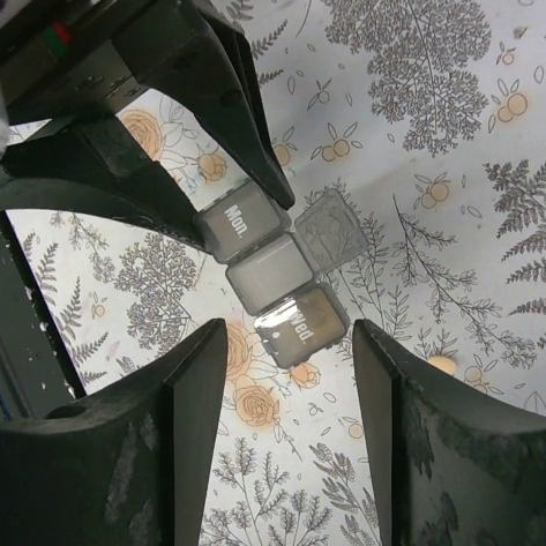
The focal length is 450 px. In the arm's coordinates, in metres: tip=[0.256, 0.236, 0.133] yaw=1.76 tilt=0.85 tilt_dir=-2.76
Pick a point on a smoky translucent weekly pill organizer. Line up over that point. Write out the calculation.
Smoky translucent weekly pill organizer: pixel (276, 263)
Where the gripper would land: (315, 311)
Offset right in the image ≈ -0.018 m
Offset up in the image ≈ 0.022 m
Image right, in the arm's axes = (cos(yaw), sin(yaw)) = (cos(1.76), sin(1.76)) = (-0.188, 0.982)
Image up, in the arm's axes = (-sin(yaw), cos(yaw)) = (-0.982, -0.188)
Move = offset right · image right + offset up · image up = -0.018 · (-0.188, 0.982) + 0.022 · (-0.982, -0.188) = (-0.018, -0.022) m
New position = tip + move = (0.256, 0.236) + (-0.018, -0.022) = (0.238, 0.214) m
Length of the move = √((-0.018)² + (-0.022)²) = 0.028 m
Already lined up (within 0.02 m)? 0.028 ≥ 0.02, so no
